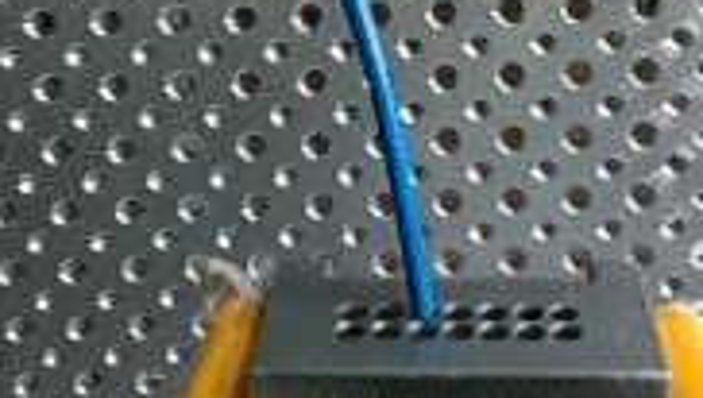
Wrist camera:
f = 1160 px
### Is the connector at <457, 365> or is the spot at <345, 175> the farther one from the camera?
the spot at <345, 175>

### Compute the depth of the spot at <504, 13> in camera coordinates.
33.4 cm

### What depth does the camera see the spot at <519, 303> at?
12.2 cm

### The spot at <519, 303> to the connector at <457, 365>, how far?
1.2 cm

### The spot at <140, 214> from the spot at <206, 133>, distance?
3.6 cm

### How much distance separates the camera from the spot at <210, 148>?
35.3 cm

